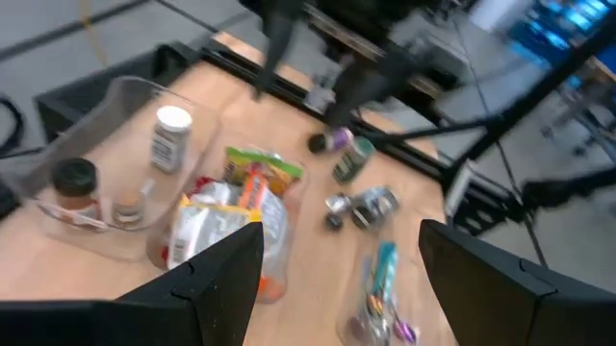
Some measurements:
In this picture, how far from the camera is the point at (422,327)? Reply in plain English.
Depth: 539 mm.
For this image, determine the depth of the point at (569,268). Reply in plain English.
Depth: 2404 mm.
What's the distance to the point at (573,152) from the camera position? Reply in plain English.
It's roughly 4144 mm from the lens.
